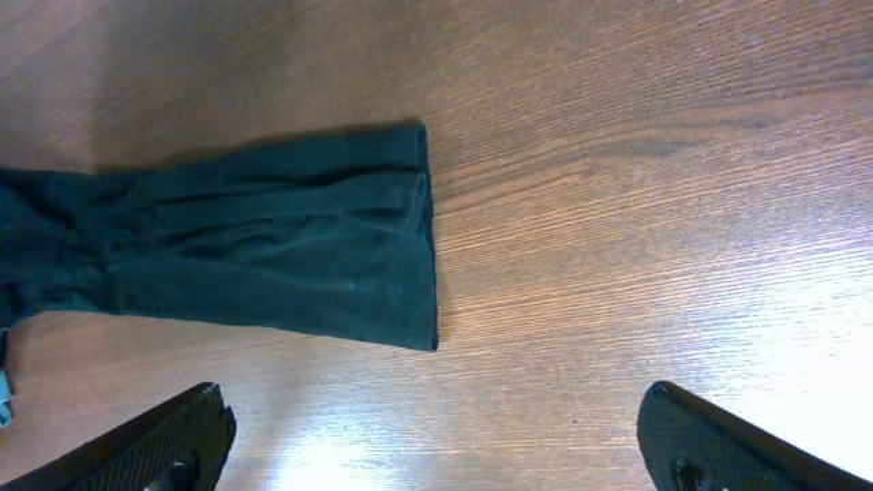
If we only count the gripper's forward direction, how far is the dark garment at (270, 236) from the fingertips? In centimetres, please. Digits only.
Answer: 25.9
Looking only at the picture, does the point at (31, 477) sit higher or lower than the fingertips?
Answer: lower
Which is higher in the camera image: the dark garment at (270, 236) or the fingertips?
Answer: the dark garment at (270, 236)
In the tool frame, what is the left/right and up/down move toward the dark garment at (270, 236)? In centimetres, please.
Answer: 13.4 to the left, 7.3 down
